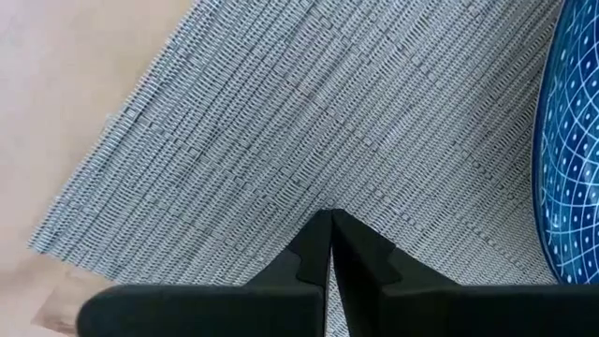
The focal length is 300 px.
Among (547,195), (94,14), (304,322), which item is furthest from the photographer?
(547,195)

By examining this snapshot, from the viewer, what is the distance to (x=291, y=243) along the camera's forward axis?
0.253 feet

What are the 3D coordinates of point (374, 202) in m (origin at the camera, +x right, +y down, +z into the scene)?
(0.027, 0.012, 0.113)

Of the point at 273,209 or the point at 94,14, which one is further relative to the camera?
the point at 273,209

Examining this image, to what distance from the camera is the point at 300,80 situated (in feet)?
0.314

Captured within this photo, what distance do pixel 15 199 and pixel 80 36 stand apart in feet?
0.166

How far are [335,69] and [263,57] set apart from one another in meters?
0.023

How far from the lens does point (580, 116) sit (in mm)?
95

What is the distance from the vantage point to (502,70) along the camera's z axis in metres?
0.109

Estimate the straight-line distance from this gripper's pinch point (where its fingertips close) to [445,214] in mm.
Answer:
49

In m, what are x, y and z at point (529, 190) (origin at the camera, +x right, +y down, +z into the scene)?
(0.097, 0.008, 0.128)

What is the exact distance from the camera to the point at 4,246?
0.089 m

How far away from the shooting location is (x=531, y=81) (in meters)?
0.114

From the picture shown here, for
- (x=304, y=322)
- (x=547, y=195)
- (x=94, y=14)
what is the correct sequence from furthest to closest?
(x=547, y=195) → (x=94, y=14) → (x=304, y=322)

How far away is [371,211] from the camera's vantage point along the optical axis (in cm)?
11.4

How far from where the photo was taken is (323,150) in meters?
0.103

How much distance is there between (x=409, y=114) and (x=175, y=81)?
0.077 metres

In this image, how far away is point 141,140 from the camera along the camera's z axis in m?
0.090

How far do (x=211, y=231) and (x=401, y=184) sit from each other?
0.232ft

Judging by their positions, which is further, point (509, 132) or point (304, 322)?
point (509, 132)

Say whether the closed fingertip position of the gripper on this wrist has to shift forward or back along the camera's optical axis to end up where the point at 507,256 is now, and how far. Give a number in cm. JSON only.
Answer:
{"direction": "forward", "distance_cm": 2.6}

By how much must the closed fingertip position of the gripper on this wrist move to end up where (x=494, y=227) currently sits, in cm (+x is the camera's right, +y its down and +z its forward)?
(7.3, 0.5, 2.0)

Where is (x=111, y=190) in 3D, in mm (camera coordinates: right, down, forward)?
(-58, 6, 92)

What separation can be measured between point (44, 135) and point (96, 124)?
1.4cm

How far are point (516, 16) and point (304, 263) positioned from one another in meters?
0.112

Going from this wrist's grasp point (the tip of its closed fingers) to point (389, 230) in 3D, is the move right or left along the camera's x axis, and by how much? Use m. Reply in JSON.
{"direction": "right", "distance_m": 0.024}
